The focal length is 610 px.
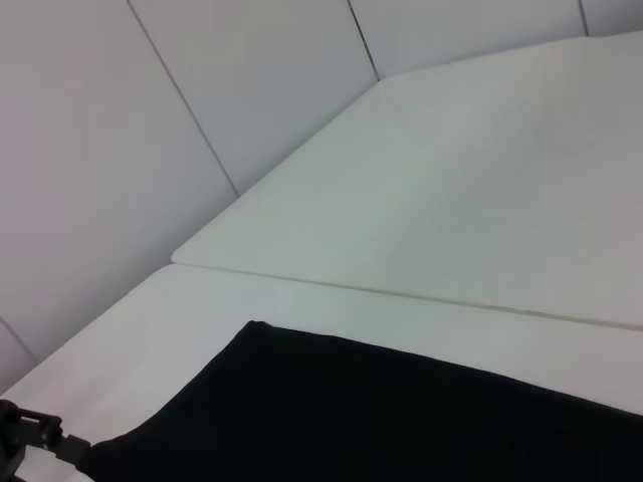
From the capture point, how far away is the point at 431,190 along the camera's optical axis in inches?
28.76

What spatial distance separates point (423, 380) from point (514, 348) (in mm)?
71

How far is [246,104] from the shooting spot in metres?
1.041

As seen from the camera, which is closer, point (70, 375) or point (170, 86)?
point (70, 375)

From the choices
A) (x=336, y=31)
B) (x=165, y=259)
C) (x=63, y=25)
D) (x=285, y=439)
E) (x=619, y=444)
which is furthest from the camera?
(x=336, y=31)

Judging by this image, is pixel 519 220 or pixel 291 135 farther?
pixel 291 135

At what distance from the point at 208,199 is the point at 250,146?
0.400 ft

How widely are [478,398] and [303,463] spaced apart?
13.3 cm

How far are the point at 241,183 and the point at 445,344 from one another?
64.3 cm

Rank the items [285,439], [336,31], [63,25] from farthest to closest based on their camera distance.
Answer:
[336,31]
[63,25]
[285,439]

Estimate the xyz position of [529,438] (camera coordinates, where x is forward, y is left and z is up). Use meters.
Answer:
(0.377, -0.124, -0.120)

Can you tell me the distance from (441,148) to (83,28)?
52.2 cm

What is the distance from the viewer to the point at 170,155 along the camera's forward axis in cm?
96.4

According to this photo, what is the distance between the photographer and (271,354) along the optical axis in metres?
0.572

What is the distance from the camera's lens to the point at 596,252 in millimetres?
506

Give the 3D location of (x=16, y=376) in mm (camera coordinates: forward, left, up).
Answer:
(858, 434, -187)

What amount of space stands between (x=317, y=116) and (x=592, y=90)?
51.5 centimetres

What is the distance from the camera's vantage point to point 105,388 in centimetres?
67.7

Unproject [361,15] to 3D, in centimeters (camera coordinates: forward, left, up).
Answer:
(114.1, -6.2, 42.3)

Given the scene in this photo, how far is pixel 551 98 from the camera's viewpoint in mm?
798

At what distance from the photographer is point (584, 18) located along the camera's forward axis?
914mm

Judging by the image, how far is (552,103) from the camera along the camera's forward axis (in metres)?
0.785

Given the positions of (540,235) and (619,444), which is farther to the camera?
(540,235)
